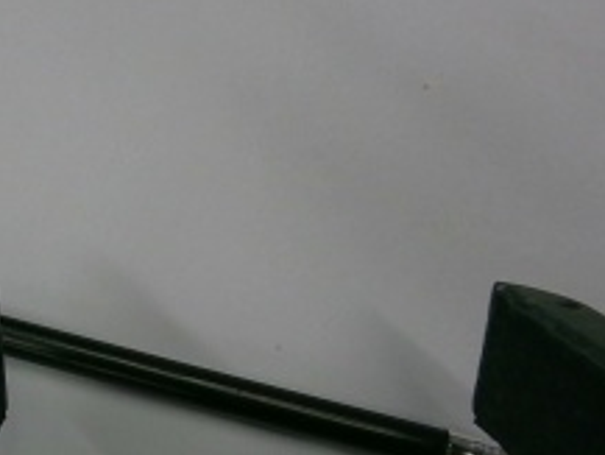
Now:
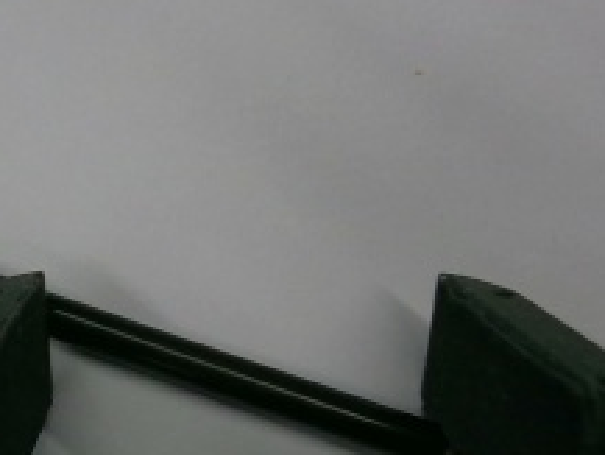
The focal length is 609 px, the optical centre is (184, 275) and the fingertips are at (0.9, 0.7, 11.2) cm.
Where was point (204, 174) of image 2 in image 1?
[219, 185]
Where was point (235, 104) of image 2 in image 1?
[248, 119]
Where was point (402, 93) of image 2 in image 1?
[411, 106]
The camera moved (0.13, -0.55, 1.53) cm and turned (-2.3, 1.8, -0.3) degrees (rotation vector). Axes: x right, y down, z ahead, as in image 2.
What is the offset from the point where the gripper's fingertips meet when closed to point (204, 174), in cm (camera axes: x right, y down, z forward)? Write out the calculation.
Same point in image 1: (219, 185)
Lens distortion: small
Corrected for the turn = (219, 185) rotated by (2.3, -1.8, 0.3) degrees = (201, 160)
Disparity in y = 160 - 174 = -14 px
Pixels from centre = 160 - 275 = -115 px
Depth = (focal length * move down - pixels from centre * move ahead) / disparity = (609 * (-0.55) - (-115) * 1.53) / (-14) = (-334.95 - (-175.95)) / (-14) = -159 / (-14) = 11.4 cm
Right of the camera = (x - centre x) * depth / focal length = (204 - 184) * 11.4 / 609 = 0.4 cm
Down from the camera = (y - centre y) * depth / focal length = (174 - 275) * 11.4 / 609 = -1.9 cm
Offset = (right, down, depth) - fingertips = (0.4, -1.9, 11.4) - (0.9, 0.7, 11.2) = (-0.5, -2.6, 0.2) cm
Between the fingers? no
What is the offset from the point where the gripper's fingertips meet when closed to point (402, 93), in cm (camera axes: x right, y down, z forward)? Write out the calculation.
Same point in image 1: (411, 106)
Lens distortion: too large to triangulate
Estimated depth: about 12.4 cm
Right of the camera = (x - centre x) * depth / focal length = (402 - 184) * 12.4 / 609 = 4.4 cm
Down from the camera = (y - centre y) * depth / focal length = (93 - 275) * 12.4 / 609 = -3.7 cm
Offset = (right, down, depth) - fingertips = (4.4, -3.7, 12.4) - (0.9, 0.7, 11.2) = (3.5, -4.4, 1.2) cm
Between the fingers? no
